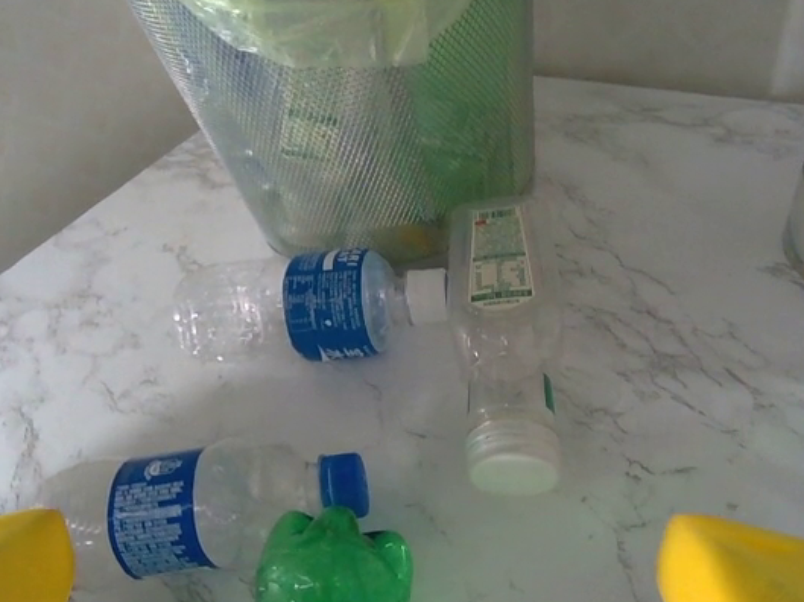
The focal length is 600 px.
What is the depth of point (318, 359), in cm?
35.2
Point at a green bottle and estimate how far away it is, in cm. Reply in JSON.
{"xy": [324, 598], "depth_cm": 21.5}
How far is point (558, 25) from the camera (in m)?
0.505
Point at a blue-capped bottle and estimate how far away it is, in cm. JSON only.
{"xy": [181, 505], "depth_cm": 25.9}
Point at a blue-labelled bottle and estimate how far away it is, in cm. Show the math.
Pixel: (309, 306)
Edges: (306, 256), (317, 359)
Span in the image = √((317 - 306)² + (359 - 256)²) = 104 px
Actual span ≈ 5.9 cm
Distance from the camera = focal length × actual span / span in the image = 600 × 5.9 / 104 = 34.0 cm
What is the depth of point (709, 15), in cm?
42.5
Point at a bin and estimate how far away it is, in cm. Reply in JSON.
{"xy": [332, 79], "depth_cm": 28.8}
